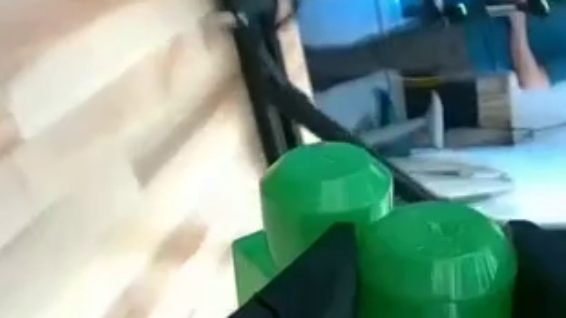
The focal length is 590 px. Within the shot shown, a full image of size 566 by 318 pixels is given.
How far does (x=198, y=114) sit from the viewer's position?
57.3 cm

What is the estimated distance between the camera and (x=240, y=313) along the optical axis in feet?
0.238

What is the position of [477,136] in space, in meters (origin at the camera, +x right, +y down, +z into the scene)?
(1.661, -0.195, 4.867)

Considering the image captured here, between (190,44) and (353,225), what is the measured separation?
0.485 meters

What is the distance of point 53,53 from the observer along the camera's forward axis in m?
0.411

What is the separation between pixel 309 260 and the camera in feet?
0.289

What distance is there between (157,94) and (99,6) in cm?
8.9

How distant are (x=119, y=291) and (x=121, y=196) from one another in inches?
2.76

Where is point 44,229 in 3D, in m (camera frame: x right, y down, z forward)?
(-0.147, 0.044, 0.401)

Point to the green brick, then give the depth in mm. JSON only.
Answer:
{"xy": [389, 296], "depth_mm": 89}

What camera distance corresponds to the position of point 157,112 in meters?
0.515

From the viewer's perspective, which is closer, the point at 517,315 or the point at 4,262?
the point at 517,315

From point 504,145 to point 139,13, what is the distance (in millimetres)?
4606

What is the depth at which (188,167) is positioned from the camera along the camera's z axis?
0.557 metres

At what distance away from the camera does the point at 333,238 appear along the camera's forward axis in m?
0.097

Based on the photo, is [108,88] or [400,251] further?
[108,88]

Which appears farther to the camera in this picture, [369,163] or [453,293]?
[369,163]

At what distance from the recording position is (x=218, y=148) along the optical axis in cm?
60.8
